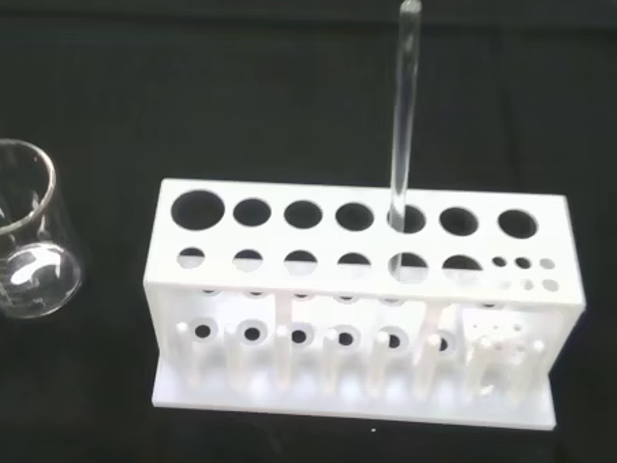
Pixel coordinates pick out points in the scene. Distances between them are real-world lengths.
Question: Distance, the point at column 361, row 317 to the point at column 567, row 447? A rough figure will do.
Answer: Roughly 14 cm in a straight line.

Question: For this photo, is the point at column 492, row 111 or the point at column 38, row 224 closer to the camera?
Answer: Should be the point at column 38, row 224.

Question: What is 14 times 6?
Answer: 84

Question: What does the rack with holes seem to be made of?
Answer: It seems to be made of plastic.

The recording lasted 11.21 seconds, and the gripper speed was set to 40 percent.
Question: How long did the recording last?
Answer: The recording lasted 11.21 seconds.

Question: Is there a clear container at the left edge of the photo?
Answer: Yes, there is.

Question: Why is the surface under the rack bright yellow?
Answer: It isn't yellow; it's black.

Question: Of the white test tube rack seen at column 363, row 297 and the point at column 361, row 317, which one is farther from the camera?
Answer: The point at column 361, row 317, by depth.

